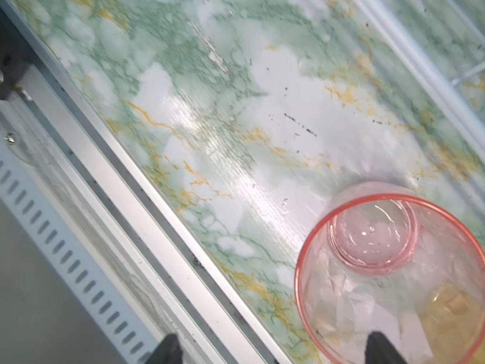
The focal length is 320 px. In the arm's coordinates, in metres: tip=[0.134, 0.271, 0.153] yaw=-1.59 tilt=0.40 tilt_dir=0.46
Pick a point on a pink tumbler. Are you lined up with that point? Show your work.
Pink tumbler: pixel (393, 286)
Going straight down, the gripper lands at: (307, 217)
Gap right in the image ~ 0.062 m
Gap up in the image ~ -0.046 m
Image right, in the arm's axes = (cos(yaw), sin(yaw)) = (cos(-1.59), sin(-1.59)) = (-0.019, -1.000)
Image up, in the arm's axes = (-sin(yaw), cos(yaw)) = (1.000, -0.019)
Move = gap right * image right + gap up * image up = 0.062 * (-0.019, -1.000) + (-0.046) * (1.000, -0.019) = (-0.047, -0.061) m
New position = tip + move = (0.134, 0.271) + (-0.047, -0.061) = (0.087, 0.210) m
Length of the move = sqrt((-0.047)**2 + (-0.061)**2) = 0.077 m
Lined up (within 0.02 m)? 0.077 >= 0.02, so no
